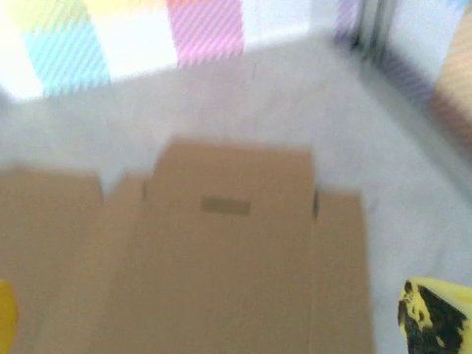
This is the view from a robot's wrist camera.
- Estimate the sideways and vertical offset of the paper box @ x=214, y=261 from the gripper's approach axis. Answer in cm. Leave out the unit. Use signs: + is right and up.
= [0.9, -13.0]
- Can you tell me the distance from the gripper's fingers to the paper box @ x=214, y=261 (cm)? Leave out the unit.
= 20.6
